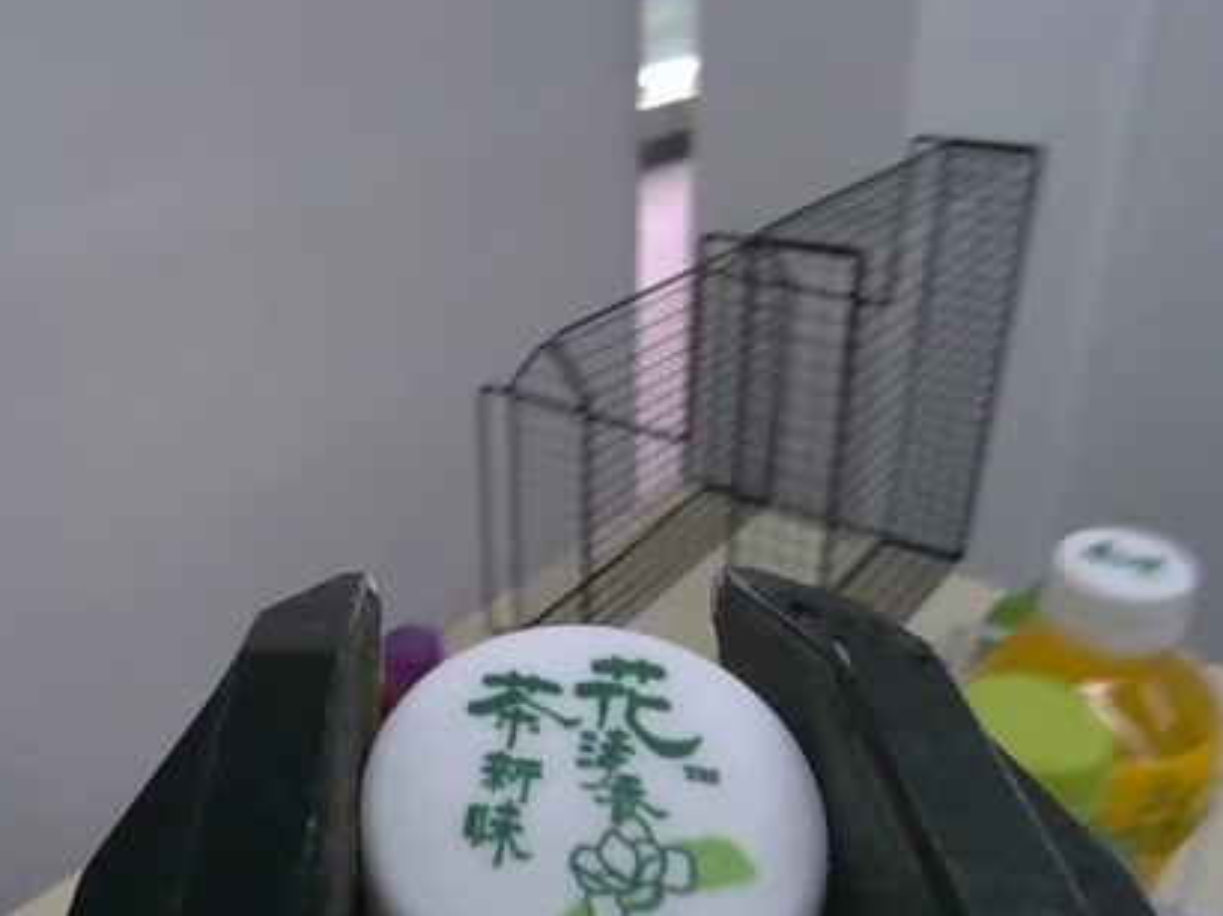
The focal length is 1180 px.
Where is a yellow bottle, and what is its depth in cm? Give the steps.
Position in the image: (1105, 634)
Endpoints: (1048, 573), (1216, 778)
Apparent size = sqrt((1216 - 1048)^2 + (778 - 573)^2) = 265 px
Physical size: about 6.3 cm
Depth = focal length * physical size / apparent size = 1180 * 6.3 / 265 = 28.1 cm
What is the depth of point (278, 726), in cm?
7.2
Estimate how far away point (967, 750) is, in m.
0.069
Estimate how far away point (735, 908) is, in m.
0.068
